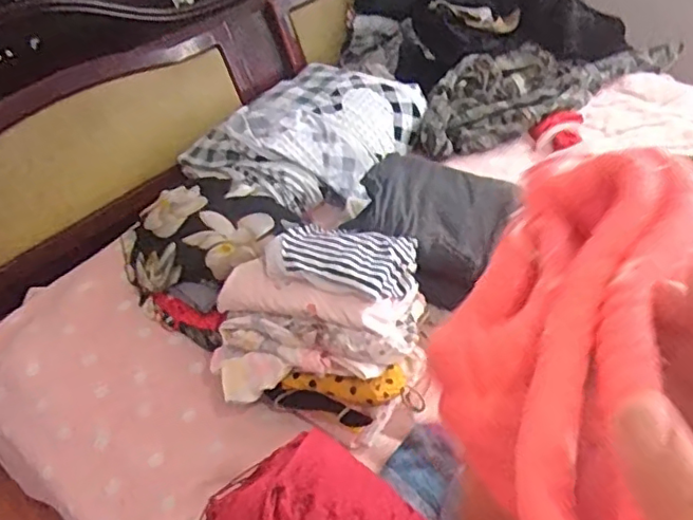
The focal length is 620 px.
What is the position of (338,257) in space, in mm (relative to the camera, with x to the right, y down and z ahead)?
(-12, -4, 967)

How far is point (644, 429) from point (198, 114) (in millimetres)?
1442

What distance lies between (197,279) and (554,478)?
3.064 feet

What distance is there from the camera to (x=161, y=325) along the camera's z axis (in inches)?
44.27

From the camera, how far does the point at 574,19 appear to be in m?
1.66

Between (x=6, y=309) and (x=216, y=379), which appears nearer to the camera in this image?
(x=216, y=379)

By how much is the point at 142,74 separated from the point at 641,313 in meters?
1.33

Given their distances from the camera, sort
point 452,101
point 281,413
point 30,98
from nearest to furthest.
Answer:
point 281,413, point 30,98, point 452,101

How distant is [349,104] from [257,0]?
46.1cm

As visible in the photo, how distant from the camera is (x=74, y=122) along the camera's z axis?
1278mm

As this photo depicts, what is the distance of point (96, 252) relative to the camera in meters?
1.30

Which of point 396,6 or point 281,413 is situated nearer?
point 281,413

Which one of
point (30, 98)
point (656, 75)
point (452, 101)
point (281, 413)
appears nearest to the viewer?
point (281, 413)

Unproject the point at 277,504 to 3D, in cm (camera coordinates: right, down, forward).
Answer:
(-8.1, 28.7, 73.3)

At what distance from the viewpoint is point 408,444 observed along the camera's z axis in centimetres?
90.0

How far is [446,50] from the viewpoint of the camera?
1557 mm

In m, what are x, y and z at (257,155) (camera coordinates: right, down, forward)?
(-0.180, -0.210, 1.262)

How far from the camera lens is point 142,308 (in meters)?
1.15

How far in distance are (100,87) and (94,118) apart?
0.07 meters

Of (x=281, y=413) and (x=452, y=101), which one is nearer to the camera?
(x=281, y=413)

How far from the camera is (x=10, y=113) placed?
1165mm

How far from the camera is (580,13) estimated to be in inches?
64.79

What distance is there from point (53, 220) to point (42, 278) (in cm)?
13.0
